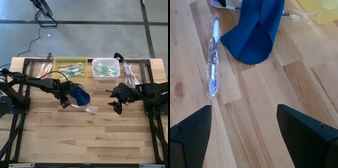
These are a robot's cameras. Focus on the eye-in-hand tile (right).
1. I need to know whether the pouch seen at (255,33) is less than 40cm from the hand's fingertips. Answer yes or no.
yes
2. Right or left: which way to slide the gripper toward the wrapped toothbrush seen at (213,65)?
left
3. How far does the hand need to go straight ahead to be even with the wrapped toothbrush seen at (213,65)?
~0.191m
